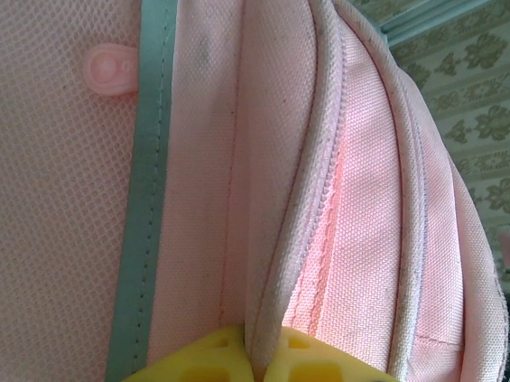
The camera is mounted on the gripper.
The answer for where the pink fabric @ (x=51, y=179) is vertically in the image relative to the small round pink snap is down.
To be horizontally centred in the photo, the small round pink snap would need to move right.
